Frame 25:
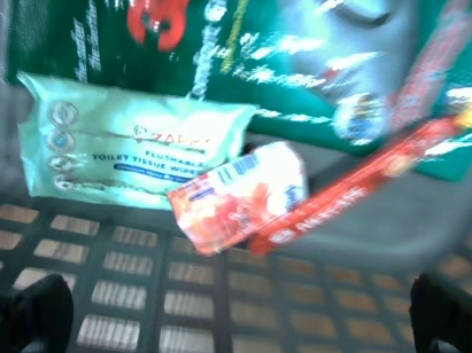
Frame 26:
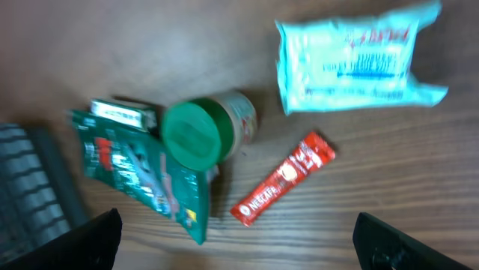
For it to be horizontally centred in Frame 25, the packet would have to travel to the right.
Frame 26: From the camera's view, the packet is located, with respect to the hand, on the right.
